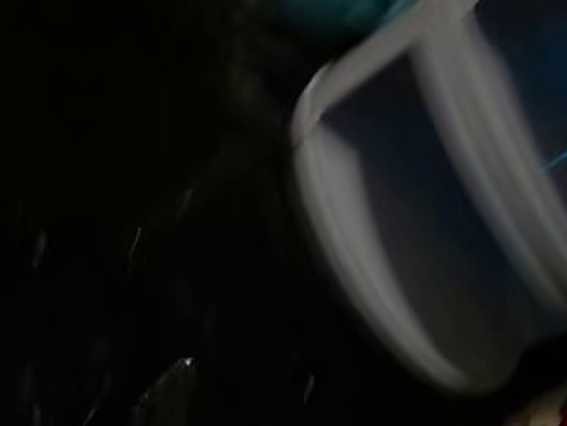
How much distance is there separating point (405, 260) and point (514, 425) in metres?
0.15

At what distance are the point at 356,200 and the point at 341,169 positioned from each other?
2.0 cm

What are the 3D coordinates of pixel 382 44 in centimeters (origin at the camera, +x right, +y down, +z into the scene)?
(5.5, -9.3, 36.9)

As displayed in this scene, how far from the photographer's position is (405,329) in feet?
1.17

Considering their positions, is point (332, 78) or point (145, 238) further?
point (332, 78)

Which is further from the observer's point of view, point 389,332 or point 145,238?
point 389,332

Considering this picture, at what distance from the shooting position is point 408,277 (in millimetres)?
377

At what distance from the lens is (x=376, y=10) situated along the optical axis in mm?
471

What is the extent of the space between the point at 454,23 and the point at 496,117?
0.05 metres

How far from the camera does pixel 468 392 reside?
0.38 meters

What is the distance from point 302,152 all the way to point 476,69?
10.5 centimetres

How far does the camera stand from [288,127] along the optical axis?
39.2cm

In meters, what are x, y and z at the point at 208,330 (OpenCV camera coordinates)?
(-0.030, 0.048, 0.268)

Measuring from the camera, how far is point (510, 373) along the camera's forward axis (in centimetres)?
40.6

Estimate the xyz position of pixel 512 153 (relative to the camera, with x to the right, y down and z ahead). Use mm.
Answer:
(117, -30, 330)

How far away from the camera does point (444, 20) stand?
13.47 inches

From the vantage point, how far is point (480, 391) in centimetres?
37.8

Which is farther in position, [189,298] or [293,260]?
[293,260]

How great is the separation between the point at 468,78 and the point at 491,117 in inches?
0.93

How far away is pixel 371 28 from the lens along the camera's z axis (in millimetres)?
477

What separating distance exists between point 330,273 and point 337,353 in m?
0.05
